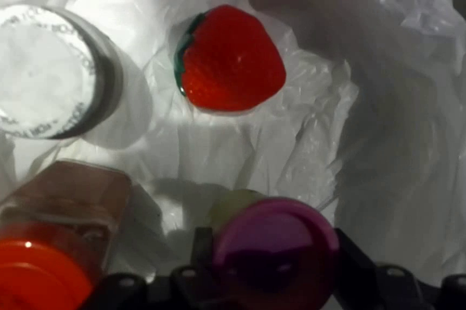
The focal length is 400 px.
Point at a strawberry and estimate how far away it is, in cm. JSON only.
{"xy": [229, 59], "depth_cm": 16.4}
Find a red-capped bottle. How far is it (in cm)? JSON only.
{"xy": [30, 273], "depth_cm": 11.0}
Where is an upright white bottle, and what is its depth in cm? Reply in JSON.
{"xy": [32, 75], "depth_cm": 11.7}
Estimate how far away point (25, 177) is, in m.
0.20
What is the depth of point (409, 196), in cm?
21.1
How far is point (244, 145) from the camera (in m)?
0.21
